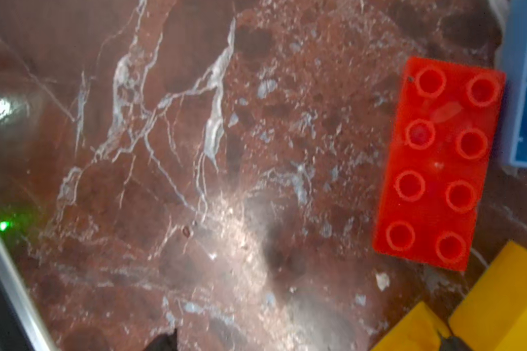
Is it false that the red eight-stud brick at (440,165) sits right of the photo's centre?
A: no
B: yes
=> A: no
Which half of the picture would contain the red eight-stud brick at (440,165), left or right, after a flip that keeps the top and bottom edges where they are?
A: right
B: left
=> B: left
